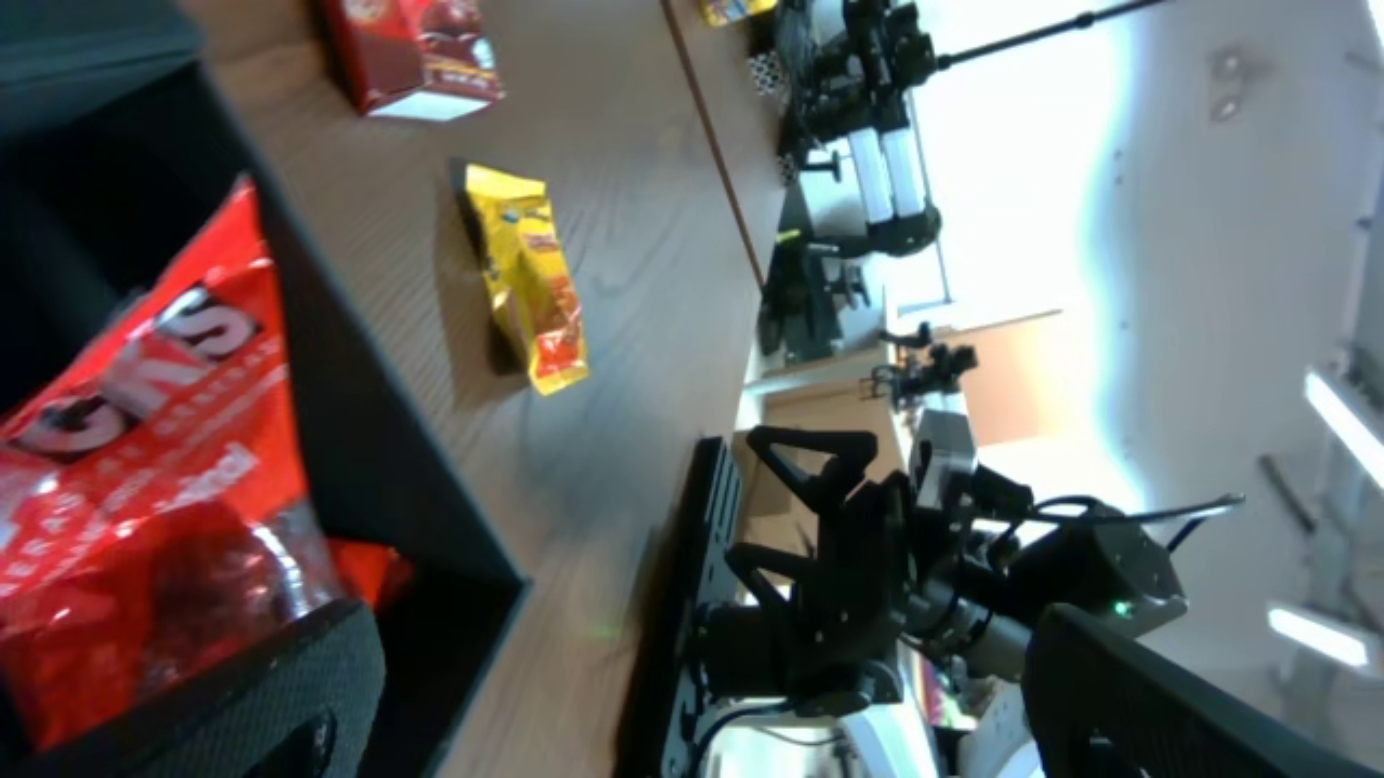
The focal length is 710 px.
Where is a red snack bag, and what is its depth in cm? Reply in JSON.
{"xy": [165, 560], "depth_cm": 16.8}
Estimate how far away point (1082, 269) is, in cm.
347.0
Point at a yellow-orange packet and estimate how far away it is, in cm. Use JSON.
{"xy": [535, 305], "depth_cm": 38.0}
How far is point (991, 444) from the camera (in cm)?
364.6
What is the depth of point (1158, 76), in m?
3.075
